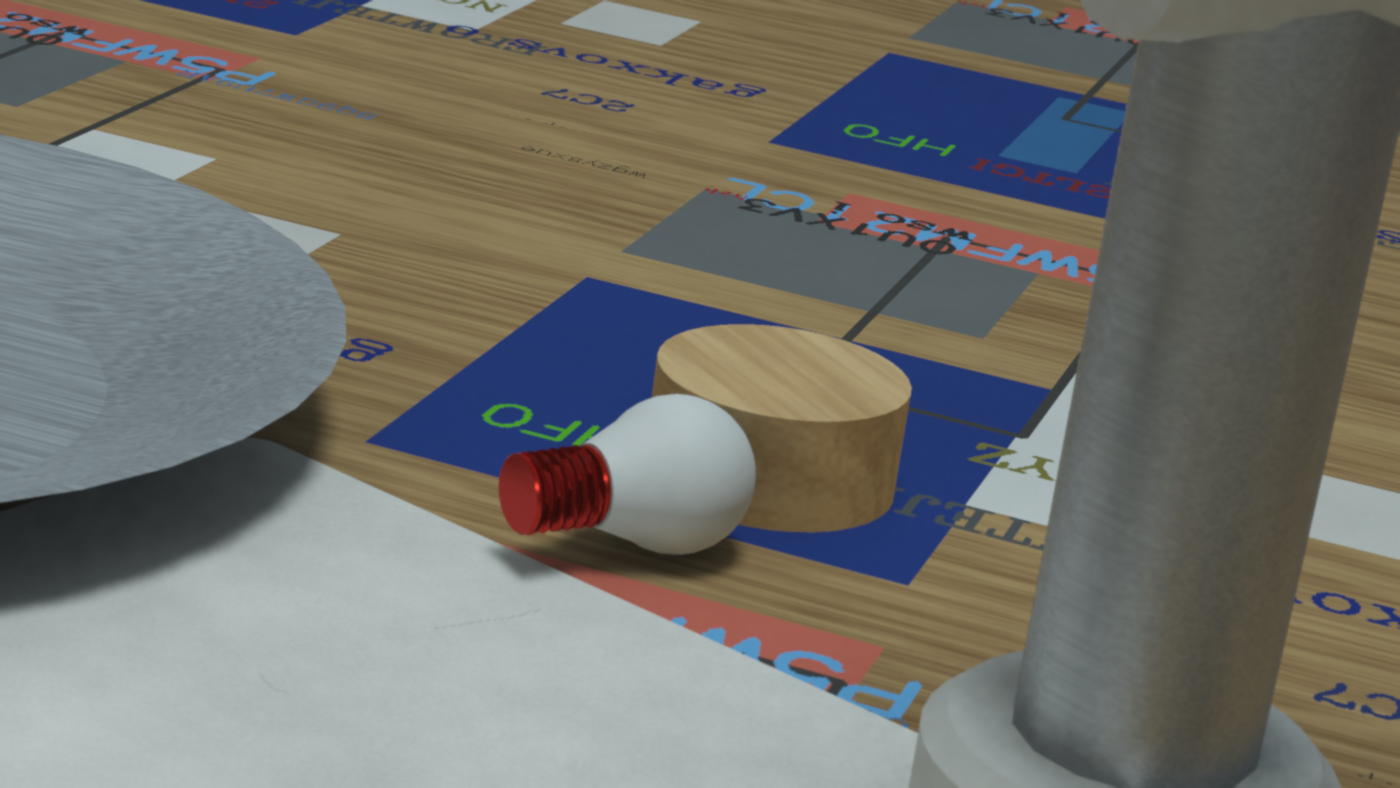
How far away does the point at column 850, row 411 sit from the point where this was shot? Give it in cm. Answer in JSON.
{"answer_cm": 63.4}

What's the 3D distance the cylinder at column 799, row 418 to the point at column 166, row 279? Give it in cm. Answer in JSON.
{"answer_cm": 15.8}

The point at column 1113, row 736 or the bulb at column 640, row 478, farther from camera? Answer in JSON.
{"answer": "bulb at column 640, row 478"}

